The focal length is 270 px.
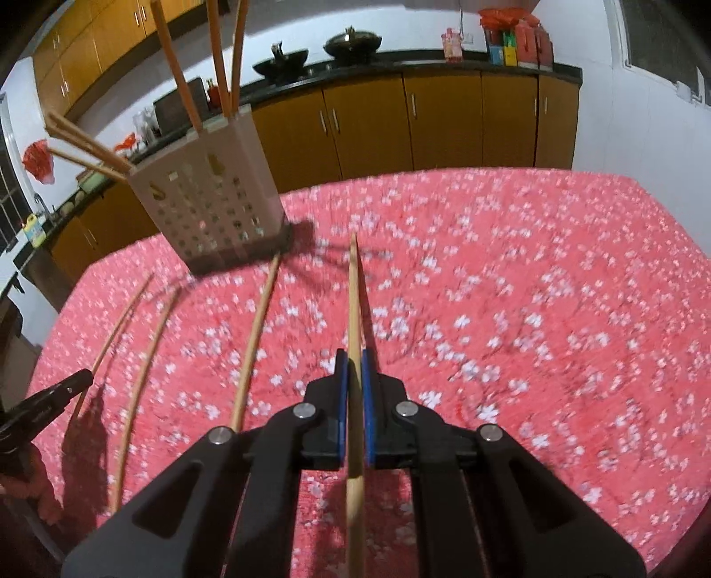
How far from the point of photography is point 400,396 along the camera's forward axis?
0.084 meters

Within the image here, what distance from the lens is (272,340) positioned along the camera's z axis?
198mm

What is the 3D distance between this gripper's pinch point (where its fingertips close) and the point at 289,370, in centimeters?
6.9

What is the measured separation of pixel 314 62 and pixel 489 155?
47.41 inches

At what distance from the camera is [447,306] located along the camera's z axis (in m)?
0.191

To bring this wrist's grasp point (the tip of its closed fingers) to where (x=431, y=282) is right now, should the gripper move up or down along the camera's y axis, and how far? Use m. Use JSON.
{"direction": "up", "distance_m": 0.043}

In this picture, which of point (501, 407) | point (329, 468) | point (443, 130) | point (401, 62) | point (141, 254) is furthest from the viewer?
point (443, 130)

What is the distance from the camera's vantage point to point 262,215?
0.779 feet

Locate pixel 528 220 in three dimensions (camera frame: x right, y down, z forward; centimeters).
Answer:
(18.7, -7.5, 24.4)

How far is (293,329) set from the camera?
202mm

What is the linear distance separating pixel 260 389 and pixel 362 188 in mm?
270

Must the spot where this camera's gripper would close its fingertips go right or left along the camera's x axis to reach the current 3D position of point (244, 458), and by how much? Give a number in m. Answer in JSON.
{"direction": "left", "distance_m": 0.032}

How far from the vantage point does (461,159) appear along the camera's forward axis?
1.301 meters

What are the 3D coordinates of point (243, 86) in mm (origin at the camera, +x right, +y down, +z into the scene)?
(-722, -1327, 1299)

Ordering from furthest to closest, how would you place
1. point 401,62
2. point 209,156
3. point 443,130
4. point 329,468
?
point 443,130 → point 401,62 → point 209,156 → point 329,468

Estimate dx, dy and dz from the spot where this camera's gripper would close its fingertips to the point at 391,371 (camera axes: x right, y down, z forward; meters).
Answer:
(0.022, 0.014, 0.036)

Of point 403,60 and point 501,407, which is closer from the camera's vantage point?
point 501,407

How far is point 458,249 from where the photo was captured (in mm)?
230

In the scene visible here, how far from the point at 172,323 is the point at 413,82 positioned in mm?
1354

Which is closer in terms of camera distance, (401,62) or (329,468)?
(329,468)

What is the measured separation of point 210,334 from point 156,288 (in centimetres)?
14.9

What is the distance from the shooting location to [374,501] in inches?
4.41

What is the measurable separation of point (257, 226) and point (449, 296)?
7.21 inches

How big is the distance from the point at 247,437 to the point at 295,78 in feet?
5.148

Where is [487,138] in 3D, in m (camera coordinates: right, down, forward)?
(0.728, -0.833, 1.199)

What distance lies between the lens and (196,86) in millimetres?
1212
